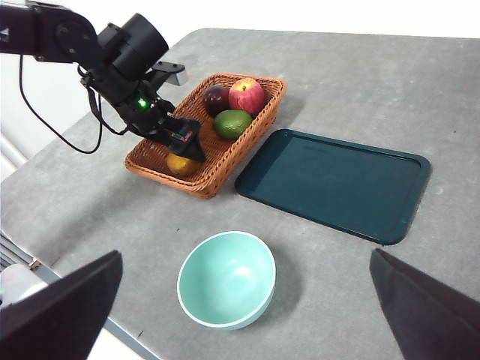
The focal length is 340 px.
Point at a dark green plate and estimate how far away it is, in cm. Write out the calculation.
Pixel: (334, 184)
Opposite edges: (257, 151), (417, 206)
Size in the image = √((417 - 257)² + (206 - 151)²) = 169 px
Physical size ≈ 27.1 cm
Distance from the camera = focal length × physical size / size in the image = 340 × 27.1 / 169 = 54.5 cm
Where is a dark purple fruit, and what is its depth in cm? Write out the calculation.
Pixel: (216, 98)
Opposite edges: (205, 104), (228, 93)
Size in the image = √((228 - 205)² + (104 - 93)²) = 25 px
Physical size ≈ 5.0 cm
Distance from the camera = focal length × physical size / size in the image = 340 × 5.0 / 25 = 68.0 cm
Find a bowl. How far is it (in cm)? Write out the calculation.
Pixel: (226, 280)
Opposite edges: (226, 232), (226, 329)
Size in the image = 329 - 232 = 97 px
Physical size ≈ 12.0 cm
Distance from the camera = focal length × physical size / size in the image = 340 × 12.0 / 97 = 42.1 cm
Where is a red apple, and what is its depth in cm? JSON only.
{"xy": [247, 94], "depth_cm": 60.9}
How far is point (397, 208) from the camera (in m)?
0.459
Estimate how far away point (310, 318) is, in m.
0.397
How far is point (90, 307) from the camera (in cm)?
10.2
